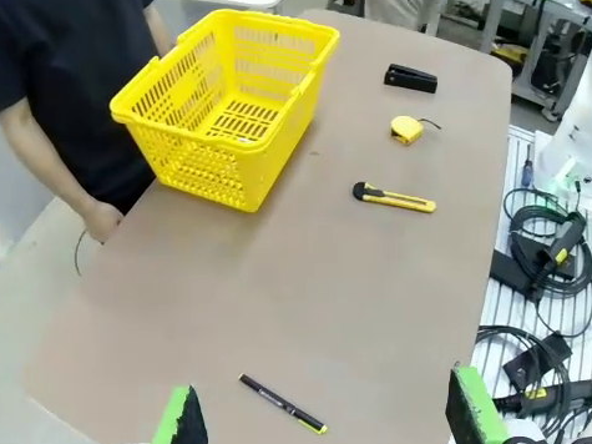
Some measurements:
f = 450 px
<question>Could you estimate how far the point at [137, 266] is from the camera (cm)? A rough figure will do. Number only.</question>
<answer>68</answer>
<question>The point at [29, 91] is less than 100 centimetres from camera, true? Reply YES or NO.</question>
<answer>YES.</answer>
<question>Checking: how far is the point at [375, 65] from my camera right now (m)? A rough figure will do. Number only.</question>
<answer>1.03</answer>
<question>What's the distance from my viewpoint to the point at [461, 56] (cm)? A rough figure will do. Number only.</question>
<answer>108</answer>
